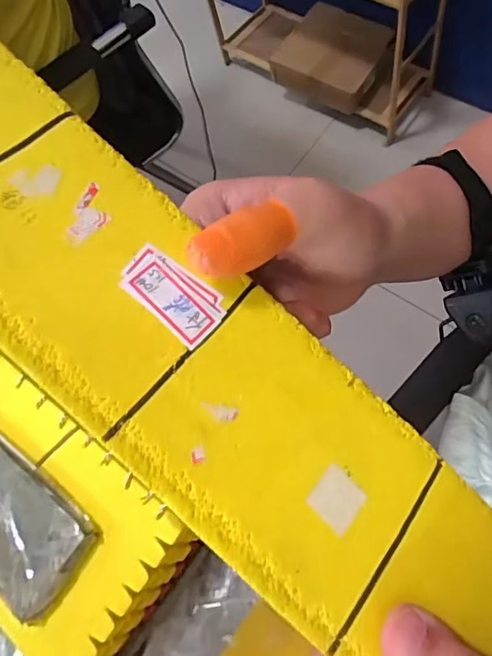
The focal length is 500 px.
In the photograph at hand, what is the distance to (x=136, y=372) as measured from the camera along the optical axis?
17.7cm

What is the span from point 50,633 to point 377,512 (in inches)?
6.60

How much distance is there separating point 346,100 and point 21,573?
49.17 inches

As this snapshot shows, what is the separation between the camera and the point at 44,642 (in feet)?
0.87

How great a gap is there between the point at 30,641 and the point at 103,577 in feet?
0.12

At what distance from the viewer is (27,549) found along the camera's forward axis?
27.1cm

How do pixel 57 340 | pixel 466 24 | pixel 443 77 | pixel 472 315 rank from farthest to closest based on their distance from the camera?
pixel 443 77
pixel 466 24
pixel 472 315
pixel 57 340

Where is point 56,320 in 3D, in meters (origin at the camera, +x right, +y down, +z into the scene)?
(-0.060, -0.005, 0.174)

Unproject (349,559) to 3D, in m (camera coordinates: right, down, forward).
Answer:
(0.036, 0.074, 0.180)

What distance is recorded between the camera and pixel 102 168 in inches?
7.44

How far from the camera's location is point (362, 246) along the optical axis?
0.21m

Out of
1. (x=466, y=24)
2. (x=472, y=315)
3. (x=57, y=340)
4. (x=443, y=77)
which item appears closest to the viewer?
(x=57, y=340)

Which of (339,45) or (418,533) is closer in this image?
(418,533)

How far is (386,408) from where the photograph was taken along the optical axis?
19.4 centimetres

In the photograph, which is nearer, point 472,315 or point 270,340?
point 270,340

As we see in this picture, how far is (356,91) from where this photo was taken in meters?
1.19

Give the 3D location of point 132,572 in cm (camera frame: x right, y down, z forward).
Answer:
(-4.9, 10.8, 26.6)

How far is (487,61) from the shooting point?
1247mm

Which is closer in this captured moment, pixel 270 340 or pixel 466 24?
pixel 270 340

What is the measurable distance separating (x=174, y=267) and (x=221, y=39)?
159.9cm

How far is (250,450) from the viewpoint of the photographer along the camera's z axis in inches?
7.07

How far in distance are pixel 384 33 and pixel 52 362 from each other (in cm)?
145.9
